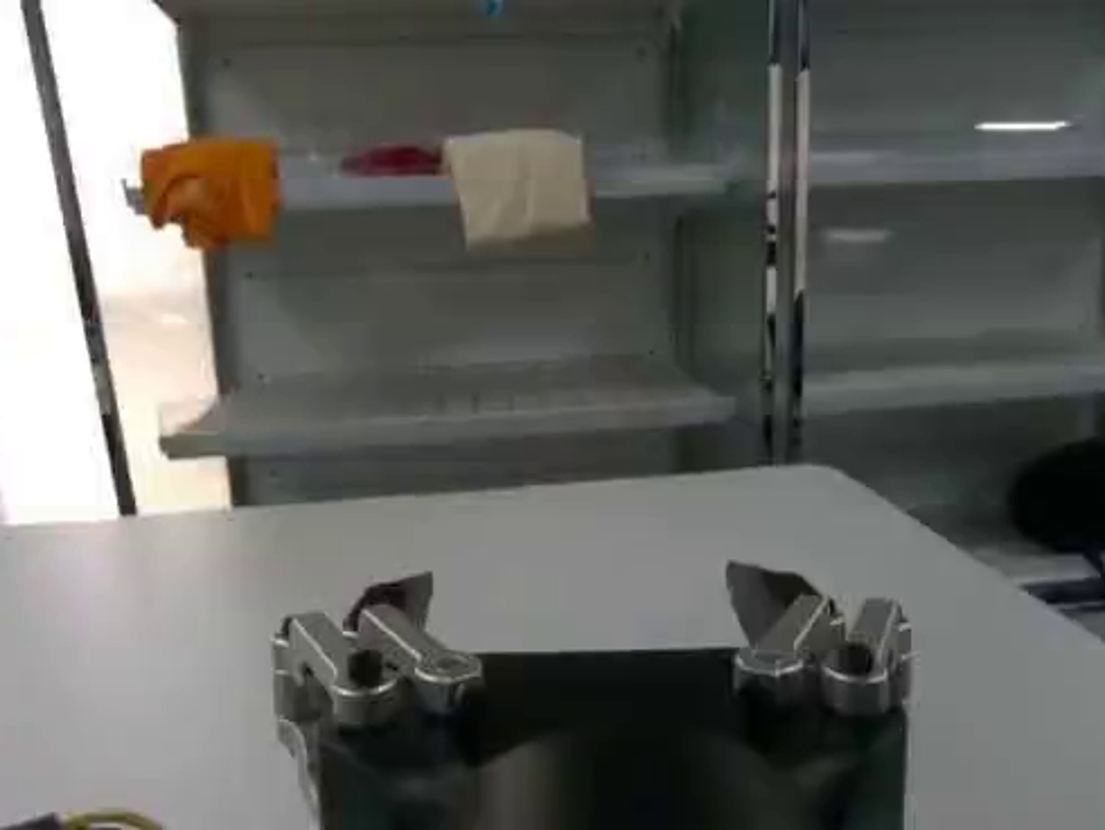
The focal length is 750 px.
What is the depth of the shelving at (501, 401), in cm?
123.9
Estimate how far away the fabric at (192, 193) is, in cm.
106.1
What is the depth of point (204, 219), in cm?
106.5
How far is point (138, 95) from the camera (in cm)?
155.5
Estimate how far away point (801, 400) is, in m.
1.135
